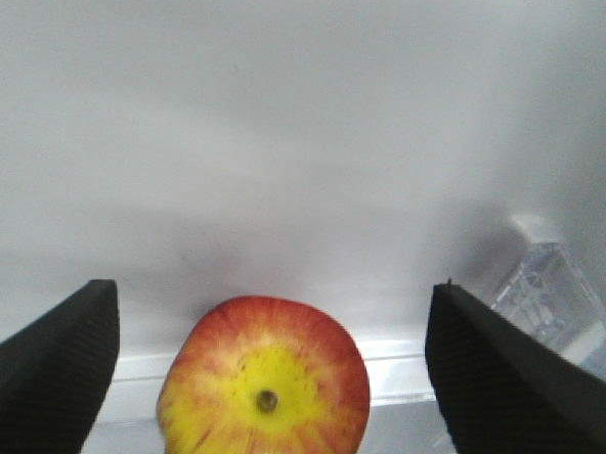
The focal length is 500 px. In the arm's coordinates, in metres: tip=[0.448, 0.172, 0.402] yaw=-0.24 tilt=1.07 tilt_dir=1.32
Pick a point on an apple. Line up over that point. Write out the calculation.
Apple: pixel (268, 374)
Spot straight below the gripper: (272, 403)
Gap right in the picture ≈ -0.001 m
Gap up in the picture ≈ 0.009 m
Picture right, in the arm's axes = (cos(yaw), sin(yaw)) = (cos(-0.24), sin(-0.24)) = (0.971, -0.238)
Picture up, in the arm's axes = (-sin(yaw), cos(yaw)) = (0.238, 0.971)
Move = gap right × picture right + gap up × picture up = -0.001 × (0.971, -0.238) + 0.009 × (0.238, 0.971) = (0.001, 0.009) m
New position = tip + move = (0.448, 0.172) + (0.001, 0.009) = (0.449, 0.181) m
Length of the move = √(0.001² + 0.009²) = 0.009 m
Lined up to begin with (within 0.02 m)? 0.009 < 0.02, so yes
